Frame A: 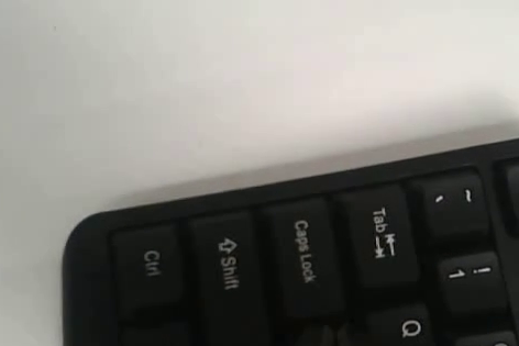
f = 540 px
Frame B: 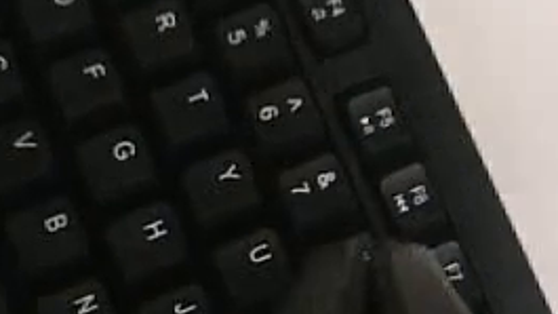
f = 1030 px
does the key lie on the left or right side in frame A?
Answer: right
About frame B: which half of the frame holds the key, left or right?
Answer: left
